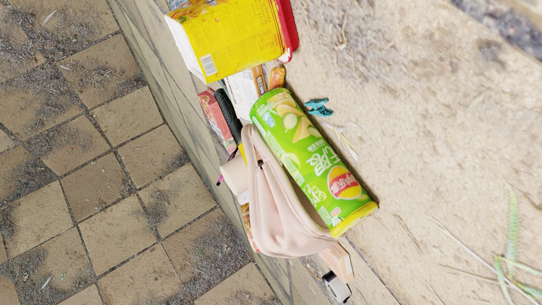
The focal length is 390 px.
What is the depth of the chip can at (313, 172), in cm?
53.7
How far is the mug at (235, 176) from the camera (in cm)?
90.1
